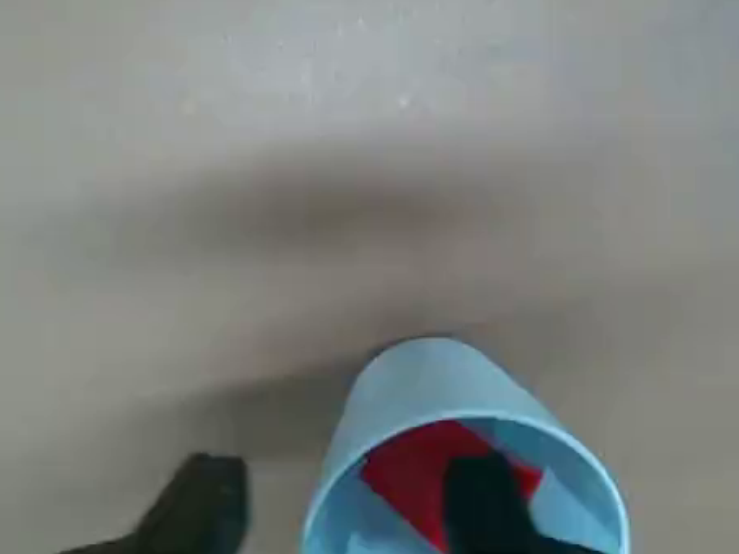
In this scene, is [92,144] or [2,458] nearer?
[92,144]

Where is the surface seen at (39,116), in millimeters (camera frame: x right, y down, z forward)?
(-102, -50, 197)

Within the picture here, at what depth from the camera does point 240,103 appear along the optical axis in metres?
0.198

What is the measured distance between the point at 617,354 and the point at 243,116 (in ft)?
0.494

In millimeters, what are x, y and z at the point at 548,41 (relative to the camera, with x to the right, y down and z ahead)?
(57, -74, 197)

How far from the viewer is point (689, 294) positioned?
0.216m

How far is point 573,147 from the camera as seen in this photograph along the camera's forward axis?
0.204 meters

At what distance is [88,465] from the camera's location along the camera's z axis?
0.223 meters

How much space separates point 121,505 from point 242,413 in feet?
0.186

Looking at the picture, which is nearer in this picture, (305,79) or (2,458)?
(305,79)

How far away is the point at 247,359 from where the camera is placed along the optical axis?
21.6 centimetres

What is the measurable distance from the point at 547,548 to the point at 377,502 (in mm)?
99

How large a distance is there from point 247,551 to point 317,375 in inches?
2.92

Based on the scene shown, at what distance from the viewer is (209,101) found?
0.198m

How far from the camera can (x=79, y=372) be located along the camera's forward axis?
0.216 metres

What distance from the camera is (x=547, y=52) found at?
0.197 m

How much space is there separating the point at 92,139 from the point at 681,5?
19.0cm

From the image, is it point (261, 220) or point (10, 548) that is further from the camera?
point (10, 548)

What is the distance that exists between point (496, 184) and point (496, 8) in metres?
0.054

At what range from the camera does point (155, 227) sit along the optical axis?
8.09 inches

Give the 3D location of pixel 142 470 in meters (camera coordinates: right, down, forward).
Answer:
(-0.080, 0.068, 0.224)
